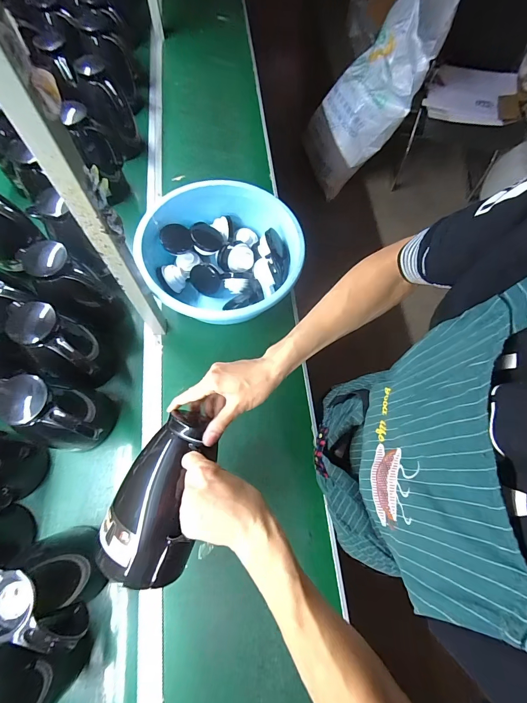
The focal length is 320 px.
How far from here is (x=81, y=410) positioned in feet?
1.959

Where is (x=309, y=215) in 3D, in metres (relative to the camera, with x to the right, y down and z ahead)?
(0.300, -0.893, 2.079)

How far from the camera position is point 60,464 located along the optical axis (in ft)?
2.204

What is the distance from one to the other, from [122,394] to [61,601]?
367 millimetres

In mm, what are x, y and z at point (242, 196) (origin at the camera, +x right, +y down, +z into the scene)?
(-53, -387, 791)

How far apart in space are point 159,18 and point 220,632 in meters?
1.795

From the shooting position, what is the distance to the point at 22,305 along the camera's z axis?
55.8 cm

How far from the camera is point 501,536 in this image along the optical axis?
198mm

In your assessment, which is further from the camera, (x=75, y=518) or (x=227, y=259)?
(x=227, y=259)

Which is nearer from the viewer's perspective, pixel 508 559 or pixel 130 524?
pixel 508 559

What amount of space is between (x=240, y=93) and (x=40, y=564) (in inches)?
57.61

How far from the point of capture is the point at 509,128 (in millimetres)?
1661

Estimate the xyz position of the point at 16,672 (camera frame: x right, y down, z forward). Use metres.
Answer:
(-0.350, 0.455, 0.450)

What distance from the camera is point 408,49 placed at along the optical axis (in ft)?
4.912

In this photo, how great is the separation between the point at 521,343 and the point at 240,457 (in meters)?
0.559

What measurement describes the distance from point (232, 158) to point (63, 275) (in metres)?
0.776

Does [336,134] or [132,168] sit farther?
[336,134]

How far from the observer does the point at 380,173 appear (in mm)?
1930

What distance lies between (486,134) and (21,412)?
2344 millimetres

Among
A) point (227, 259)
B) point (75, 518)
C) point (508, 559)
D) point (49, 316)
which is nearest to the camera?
point (508, 559)

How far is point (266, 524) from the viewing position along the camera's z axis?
339 mm

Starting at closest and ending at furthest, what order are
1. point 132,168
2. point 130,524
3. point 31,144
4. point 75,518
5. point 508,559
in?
point 508,559 < point 31,144 < point 130,524 < point 75,518 < point 132,168

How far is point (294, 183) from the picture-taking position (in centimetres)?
189.1
